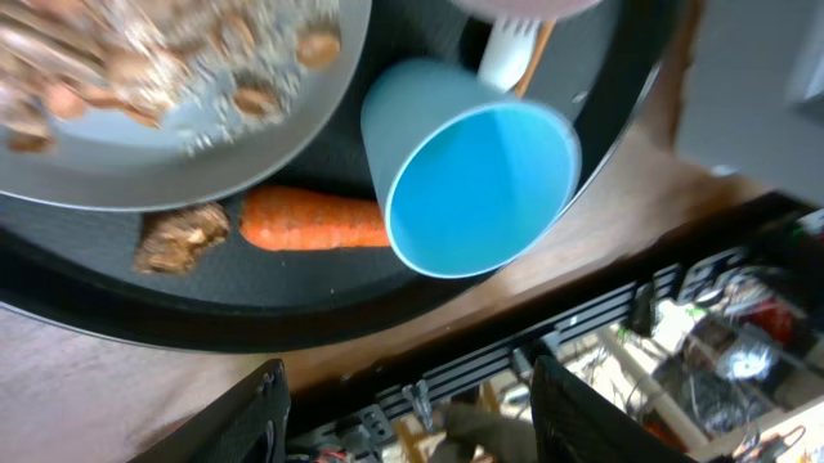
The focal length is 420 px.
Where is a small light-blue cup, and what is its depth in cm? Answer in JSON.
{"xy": [473, 152], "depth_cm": 19.7}
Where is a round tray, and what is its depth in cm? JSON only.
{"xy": [262, 301], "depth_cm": 26.5}
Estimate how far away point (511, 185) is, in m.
0.181
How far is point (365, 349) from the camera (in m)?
0.338
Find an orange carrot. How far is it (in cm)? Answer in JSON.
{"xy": [296, 219], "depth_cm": 20.0}
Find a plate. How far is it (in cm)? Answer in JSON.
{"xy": [119, 167], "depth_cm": 18.0}
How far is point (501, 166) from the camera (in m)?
0.184
